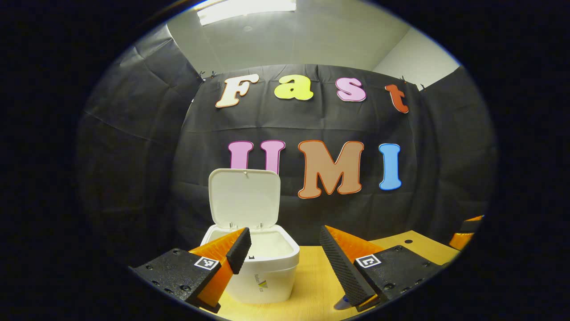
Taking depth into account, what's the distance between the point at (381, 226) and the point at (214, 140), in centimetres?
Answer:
about 111.3 centimetres
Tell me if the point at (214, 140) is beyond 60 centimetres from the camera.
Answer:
yes
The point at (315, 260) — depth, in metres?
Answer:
about 0.477 metres
